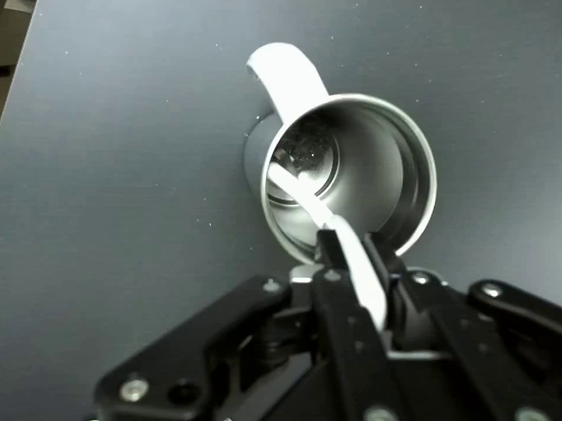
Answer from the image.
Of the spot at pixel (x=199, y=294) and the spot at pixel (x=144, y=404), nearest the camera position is the spot at pixel (x=144, y=404).
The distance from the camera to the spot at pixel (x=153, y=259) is 455 millimeters.
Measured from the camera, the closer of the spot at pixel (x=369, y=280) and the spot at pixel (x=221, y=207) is the spot at pixel (x=369, y=280).
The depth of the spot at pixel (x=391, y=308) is 135 millimeters.
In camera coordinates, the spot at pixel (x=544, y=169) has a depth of 485 millimeters.
